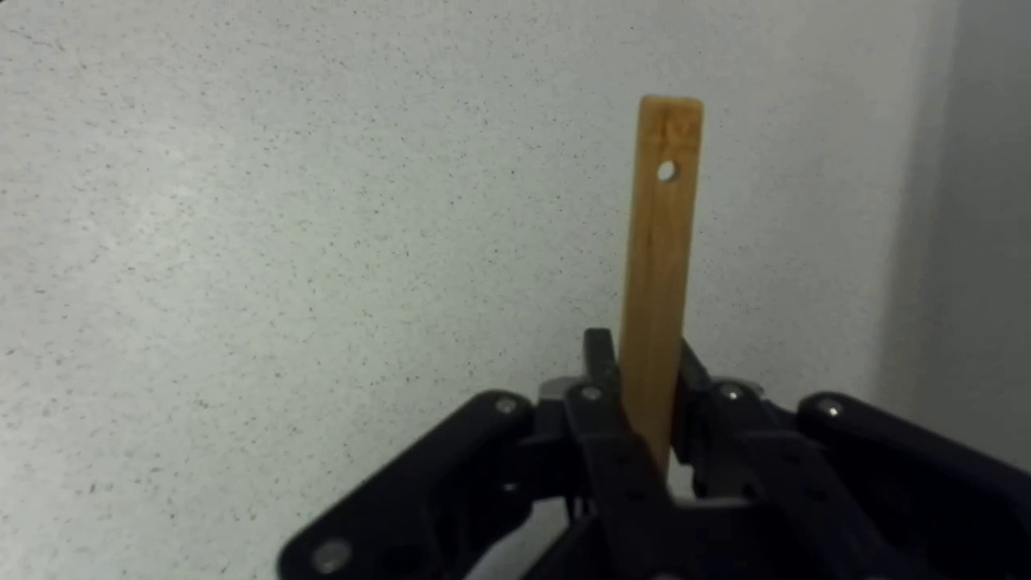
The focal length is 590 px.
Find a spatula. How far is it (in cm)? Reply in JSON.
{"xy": [662, 242], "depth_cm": 13.1}
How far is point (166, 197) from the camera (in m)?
0.276
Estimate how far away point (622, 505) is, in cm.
8.6
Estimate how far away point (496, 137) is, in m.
0.366
